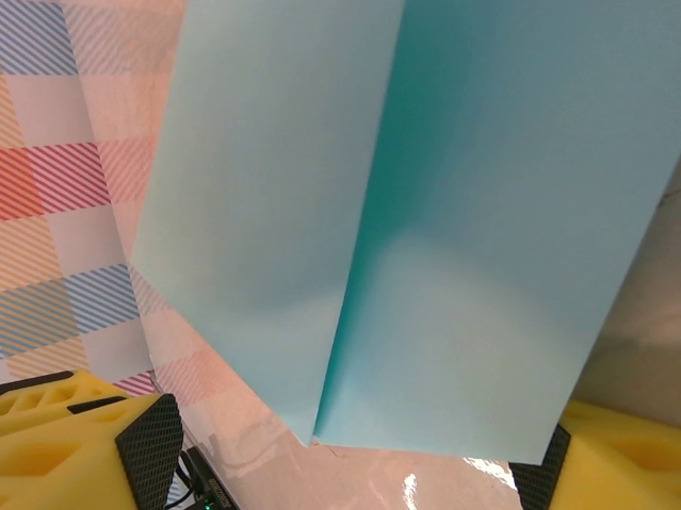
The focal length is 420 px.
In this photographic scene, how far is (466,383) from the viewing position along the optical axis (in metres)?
0.077

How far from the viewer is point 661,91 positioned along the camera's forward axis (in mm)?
60

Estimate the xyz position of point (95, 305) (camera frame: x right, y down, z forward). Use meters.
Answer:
(-0.345, 0.071, 0.582)

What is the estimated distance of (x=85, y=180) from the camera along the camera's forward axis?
556 millimetres

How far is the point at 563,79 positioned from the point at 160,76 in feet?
0.833

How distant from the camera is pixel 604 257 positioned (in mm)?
65

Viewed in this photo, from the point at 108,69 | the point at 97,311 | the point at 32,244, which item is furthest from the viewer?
the point at 97,311

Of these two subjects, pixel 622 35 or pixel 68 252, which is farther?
pixel 68 252

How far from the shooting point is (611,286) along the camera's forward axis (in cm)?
6.5

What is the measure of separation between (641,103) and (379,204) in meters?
0.042

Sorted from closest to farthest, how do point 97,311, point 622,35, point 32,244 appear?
point 622,35 → point 32,244 → point 97,311

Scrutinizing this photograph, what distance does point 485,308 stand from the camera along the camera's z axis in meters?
0.074

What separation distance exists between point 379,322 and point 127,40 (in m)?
0.317

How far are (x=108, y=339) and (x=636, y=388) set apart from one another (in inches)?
25.85

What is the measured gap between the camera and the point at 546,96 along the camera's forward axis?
0.218 ft

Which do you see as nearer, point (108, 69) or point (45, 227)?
point (108, 69)

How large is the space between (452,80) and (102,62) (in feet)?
1.375

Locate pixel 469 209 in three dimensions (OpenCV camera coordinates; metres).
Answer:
(0.022, -0.008, 0.073)

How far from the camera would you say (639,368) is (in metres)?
0.076

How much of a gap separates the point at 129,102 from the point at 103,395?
0.856 ft

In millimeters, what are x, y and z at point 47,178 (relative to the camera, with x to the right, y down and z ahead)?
(-378, -99, 531)

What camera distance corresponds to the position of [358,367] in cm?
8.5
